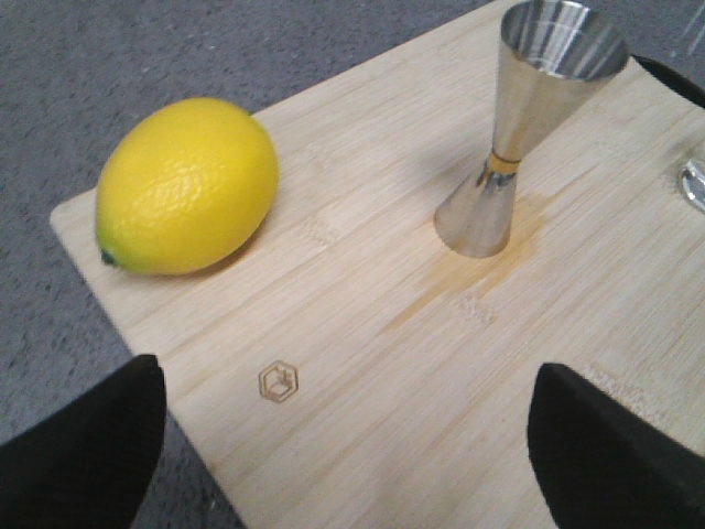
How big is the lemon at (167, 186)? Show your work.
True size ~ 7.2 cm
Opposite edges: (98, 186), (277, 186)
Size in pixels = 277 - 98 = 179 px
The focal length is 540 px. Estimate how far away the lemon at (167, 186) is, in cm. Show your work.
Depth = focal length * true size / size in pixels = 540 * 7.2 / 179 = 21.7 cm
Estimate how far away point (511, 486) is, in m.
0.214
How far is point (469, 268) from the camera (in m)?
0.272
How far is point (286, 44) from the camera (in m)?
0.391
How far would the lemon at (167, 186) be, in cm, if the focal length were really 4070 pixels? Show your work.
Depth = focal length * true size / size in pixels = 4070 * 7.2 / 179 = 163.7 cm
